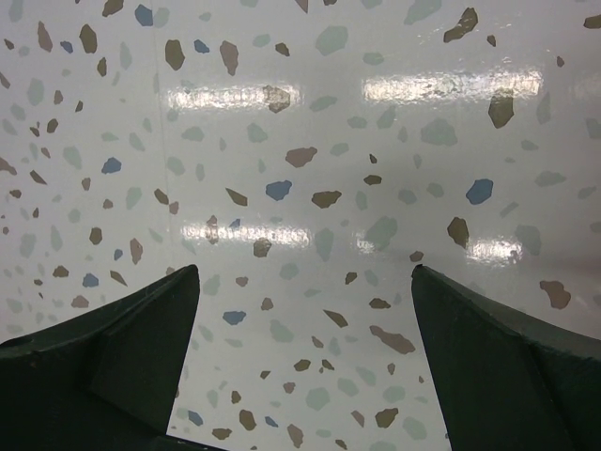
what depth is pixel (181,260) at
27.7 cm.
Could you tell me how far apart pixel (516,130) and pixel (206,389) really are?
28.5 cm.
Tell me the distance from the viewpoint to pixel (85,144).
27.8 cm.
